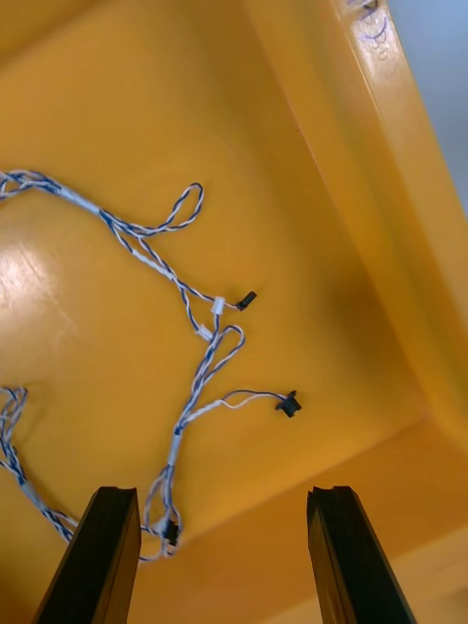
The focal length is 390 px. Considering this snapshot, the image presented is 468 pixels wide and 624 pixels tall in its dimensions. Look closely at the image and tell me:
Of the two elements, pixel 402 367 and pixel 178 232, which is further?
pixel 402 367

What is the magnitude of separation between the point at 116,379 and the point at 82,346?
25 mm

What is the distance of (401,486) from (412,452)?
2.2cm

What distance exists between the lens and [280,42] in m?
0.164

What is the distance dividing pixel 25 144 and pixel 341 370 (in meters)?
0.195

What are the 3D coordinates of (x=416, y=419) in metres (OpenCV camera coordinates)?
(0.112, 0.063, 0.223)

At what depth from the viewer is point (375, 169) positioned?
0.488 feet

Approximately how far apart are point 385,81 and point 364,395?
0.156 m

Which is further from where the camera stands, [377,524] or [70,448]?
[70,448]

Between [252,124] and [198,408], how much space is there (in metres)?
0.148

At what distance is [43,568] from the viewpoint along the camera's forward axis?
0.235 metres

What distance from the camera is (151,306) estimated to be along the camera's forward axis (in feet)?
0.651

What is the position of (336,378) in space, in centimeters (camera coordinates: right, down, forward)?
(6.2, 3.7, 21.4)

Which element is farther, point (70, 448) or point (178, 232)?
point (70, 448)

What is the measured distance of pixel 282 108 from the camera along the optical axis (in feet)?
0.588

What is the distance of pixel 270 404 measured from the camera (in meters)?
0.215

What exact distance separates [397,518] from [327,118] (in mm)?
188

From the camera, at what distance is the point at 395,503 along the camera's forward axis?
190 mm

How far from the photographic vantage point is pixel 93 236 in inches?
7.42

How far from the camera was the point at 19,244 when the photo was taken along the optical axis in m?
0.188

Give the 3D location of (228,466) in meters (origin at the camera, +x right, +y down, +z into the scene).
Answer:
(0.002, 0.090, 0.223)
